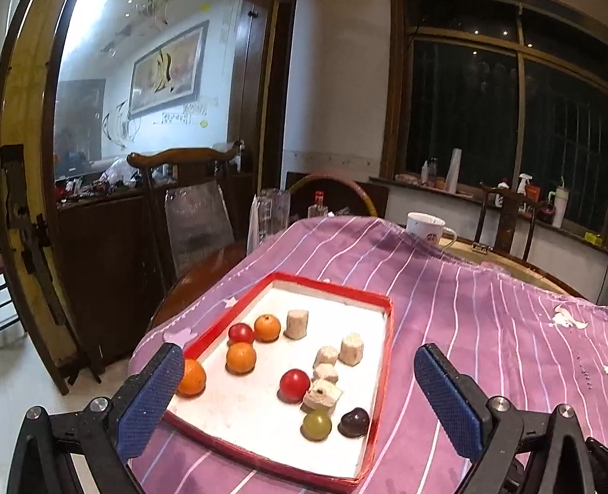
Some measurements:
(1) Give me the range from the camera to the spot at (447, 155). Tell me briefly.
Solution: Its depth is about 1.573 metres.
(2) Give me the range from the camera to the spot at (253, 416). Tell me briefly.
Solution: Its depth is about 0.222 metres.
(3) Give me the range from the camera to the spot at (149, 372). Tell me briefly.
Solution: Its depth is about 0.075 metres.
